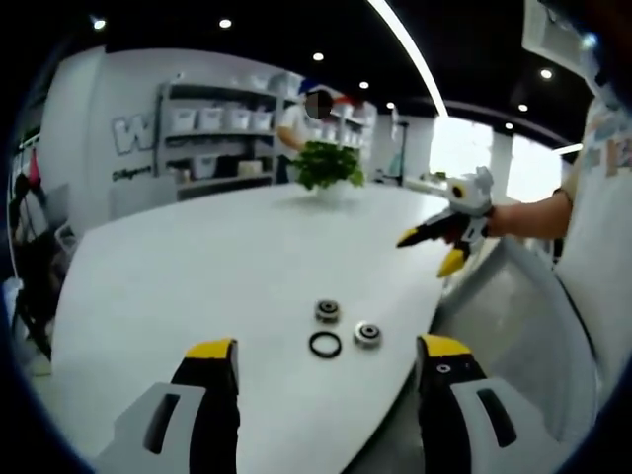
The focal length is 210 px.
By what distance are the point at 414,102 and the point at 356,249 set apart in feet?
17.487

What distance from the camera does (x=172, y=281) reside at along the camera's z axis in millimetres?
355

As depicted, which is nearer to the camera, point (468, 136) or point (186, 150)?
point (186, 150)

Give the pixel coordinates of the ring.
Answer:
(324, 345)

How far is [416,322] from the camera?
1.043 feet

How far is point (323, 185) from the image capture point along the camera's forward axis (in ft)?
3.060

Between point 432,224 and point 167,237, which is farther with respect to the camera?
point 167,237

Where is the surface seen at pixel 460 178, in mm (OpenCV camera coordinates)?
(218, -102, 268)

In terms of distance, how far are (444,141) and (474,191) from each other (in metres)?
5.446

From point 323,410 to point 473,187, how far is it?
14.29 inches

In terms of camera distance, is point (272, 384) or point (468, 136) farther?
point (468, 136)

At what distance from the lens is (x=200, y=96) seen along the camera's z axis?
1712 millimetres

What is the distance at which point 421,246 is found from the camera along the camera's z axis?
0.621 meters

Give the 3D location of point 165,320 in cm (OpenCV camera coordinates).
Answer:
(-26.2, 13.0, 25.9)

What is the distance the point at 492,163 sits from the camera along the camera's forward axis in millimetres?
3611

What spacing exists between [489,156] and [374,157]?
3097mm

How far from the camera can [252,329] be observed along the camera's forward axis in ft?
0.936

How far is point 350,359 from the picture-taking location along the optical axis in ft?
0.820
